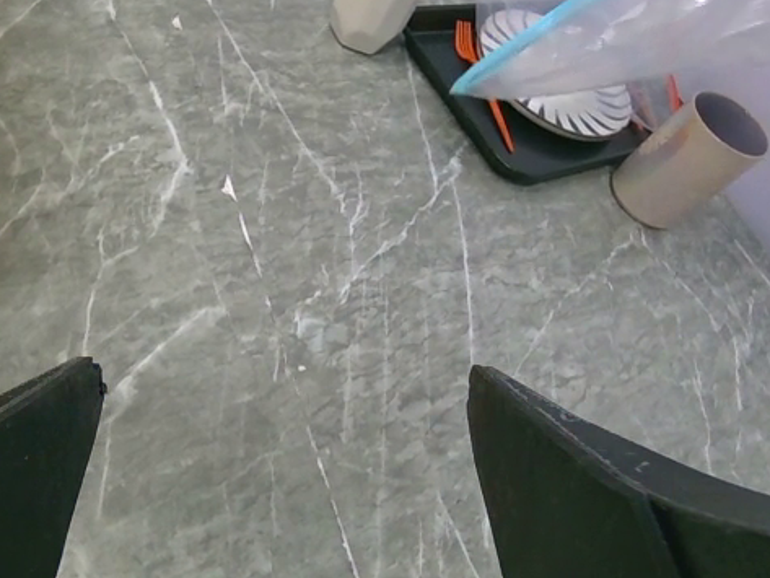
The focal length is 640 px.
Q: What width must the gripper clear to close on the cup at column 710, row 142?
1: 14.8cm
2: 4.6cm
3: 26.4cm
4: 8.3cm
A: 4
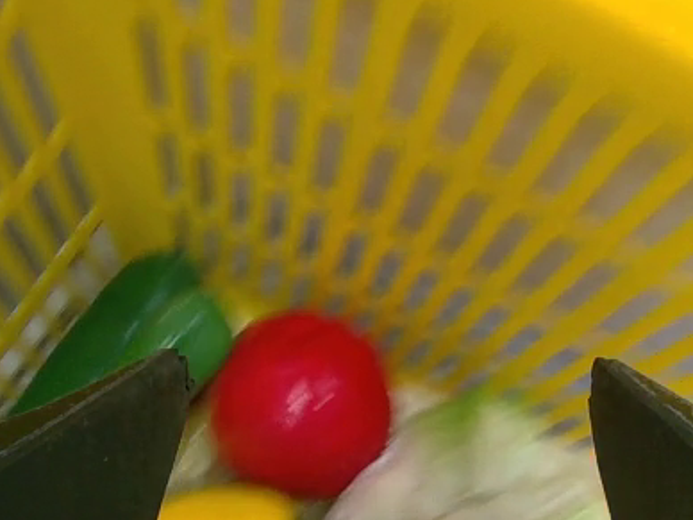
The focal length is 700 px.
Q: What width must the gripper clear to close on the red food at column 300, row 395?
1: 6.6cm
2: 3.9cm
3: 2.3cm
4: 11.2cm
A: 1
